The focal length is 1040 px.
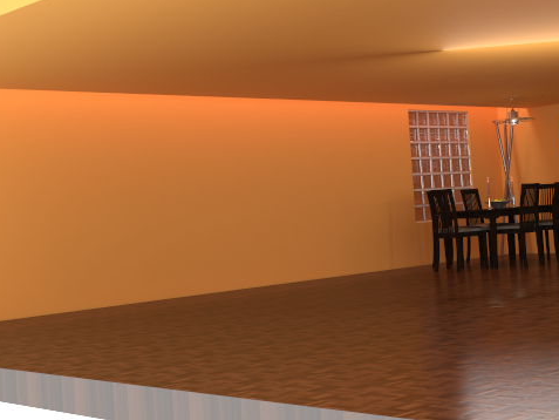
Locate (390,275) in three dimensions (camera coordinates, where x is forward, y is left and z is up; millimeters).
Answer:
(10141, -1089, -636)

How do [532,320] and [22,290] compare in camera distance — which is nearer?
[532,320]

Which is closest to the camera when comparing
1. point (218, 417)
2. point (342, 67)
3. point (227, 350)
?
point (218, 417)

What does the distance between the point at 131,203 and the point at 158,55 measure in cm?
251

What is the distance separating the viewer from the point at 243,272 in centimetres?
965

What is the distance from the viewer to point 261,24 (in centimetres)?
570

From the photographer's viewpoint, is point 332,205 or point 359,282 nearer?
point 359,282

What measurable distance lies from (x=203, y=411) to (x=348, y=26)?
2.74 m

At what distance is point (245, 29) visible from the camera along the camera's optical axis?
5.85 meters

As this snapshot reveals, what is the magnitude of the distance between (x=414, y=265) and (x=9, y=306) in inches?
190

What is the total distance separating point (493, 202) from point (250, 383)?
6.74m

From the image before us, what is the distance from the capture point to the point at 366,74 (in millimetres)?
8130

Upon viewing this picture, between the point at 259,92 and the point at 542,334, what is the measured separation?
4.41m

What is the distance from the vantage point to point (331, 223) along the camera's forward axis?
10.5 m

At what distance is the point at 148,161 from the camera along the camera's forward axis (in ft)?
29.5

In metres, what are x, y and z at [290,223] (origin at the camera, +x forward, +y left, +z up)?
(10.08, -0.10, -0.13)

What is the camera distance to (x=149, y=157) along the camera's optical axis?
900cm

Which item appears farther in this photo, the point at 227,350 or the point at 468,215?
the point at 468,215

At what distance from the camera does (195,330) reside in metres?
6.33

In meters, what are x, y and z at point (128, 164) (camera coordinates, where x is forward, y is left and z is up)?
(8.84, 1.28, 0.38)

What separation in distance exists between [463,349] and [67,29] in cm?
264

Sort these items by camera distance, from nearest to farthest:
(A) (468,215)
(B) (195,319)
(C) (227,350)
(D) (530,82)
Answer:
(C) (227,350), (B) (195,319), (D) (530,82), (A) (468,215)

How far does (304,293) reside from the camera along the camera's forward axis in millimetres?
8556
